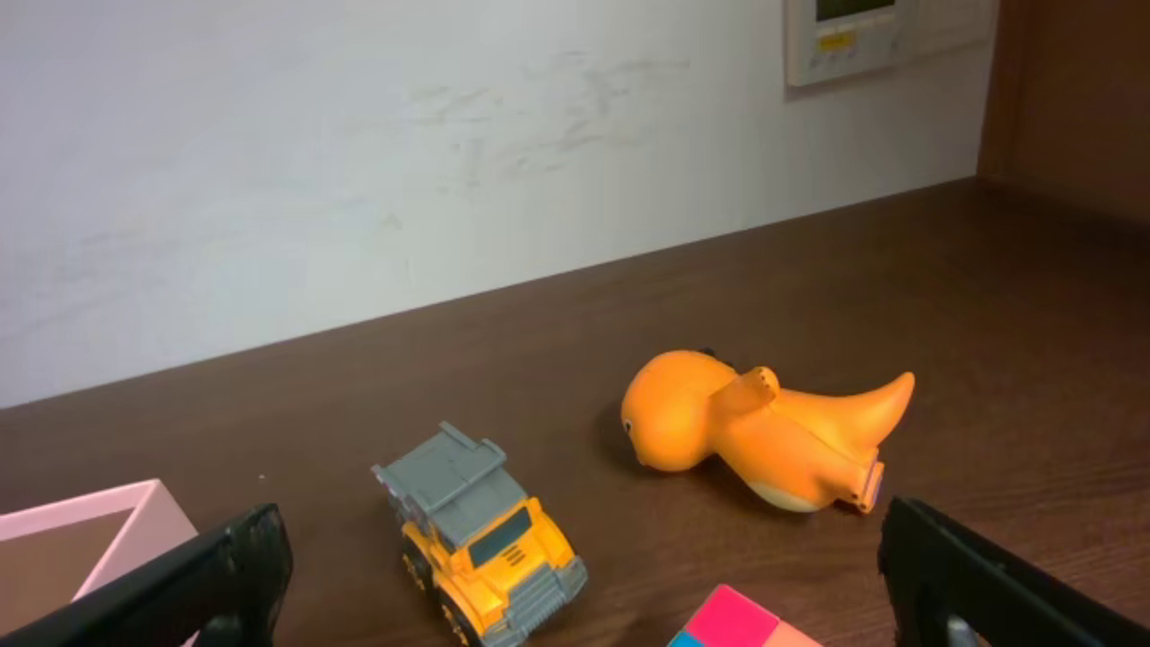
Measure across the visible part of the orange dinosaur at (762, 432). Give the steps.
Physical span ≈ 12.7 cm
Endpoints: (624, 419), (877, 444)
Span in pixels = √((877 − 624)² + (444 − 419)²) = 254 px
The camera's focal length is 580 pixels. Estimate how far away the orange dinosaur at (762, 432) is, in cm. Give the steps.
Distance = focal length × physical span ÷ span in pixels = 580 × 12.7 ÷ 254 = 29.0 cm
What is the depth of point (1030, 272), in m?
0.471
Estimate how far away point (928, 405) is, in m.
0.351
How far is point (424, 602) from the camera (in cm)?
29.3
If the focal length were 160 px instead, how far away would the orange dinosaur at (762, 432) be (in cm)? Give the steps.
Distance = focal length × physical span ÷ span in pixels = 160 × 12.7 ÷ 254 = 8.0 cm
